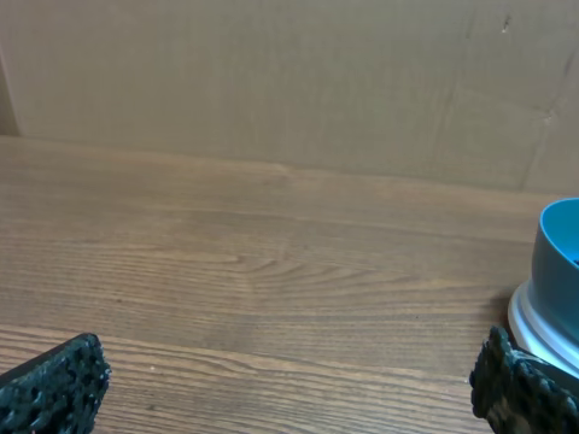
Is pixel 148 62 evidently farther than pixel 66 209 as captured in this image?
Yes

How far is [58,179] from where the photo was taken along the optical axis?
521 mm

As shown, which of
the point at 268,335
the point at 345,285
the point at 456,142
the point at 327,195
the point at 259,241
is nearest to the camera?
the point at 268,335

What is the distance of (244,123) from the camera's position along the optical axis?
597 millimetres

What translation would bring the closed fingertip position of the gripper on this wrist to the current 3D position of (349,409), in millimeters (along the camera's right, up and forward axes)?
(40, -97, 169)

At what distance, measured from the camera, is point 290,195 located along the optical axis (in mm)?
530

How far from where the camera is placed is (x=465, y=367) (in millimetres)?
301

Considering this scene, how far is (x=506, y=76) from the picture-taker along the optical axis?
1.745 feet

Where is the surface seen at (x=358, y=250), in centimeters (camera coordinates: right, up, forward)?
(7.6, -3.7, 43.0)

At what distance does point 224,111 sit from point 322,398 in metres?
0.444

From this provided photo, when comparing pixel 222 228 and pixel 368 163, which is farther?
pixel 368 163

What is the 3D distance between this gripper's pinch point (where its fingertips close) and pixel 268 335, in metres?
0.231

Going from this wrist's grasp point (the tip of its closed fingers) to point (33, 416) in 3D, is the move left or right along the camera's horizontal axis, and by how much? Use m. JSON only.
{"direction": "left", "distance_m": 0.049}

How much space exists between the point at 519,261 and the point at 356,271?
196 millimetres

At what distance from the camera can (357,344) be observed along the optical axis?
0.314m

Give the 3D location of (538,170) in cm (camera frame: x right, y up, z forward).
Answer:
(38.4, 7.2, 59.2)

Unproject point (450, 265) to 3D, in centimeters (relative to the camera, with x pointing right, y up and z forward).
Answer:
(17.3, -5.2, 41.6)

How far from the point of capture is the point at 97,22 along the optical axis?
0.545m

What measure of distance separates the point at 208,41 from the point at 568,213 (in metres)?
0.479

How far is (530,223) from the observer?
51.3cm

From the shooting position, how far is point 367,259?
16.37 inches

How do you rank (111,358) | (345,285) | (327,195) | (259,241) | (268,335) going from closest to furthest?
(111,358), (268,335), (345,285), (259,241), (327,195)

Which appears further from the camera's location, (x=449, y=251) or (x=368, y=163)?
(x=368, y=163)

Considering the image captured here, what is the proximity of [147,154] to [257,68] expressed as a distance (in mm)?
216

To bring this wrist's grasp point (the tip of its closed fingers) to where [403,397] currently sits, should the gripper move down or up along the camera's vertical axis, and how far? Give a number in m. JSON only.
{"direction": "down", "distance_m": 0.094}

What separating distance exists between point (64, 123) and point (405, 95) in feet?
1.725

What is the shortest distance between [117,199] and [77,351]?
0.436 m
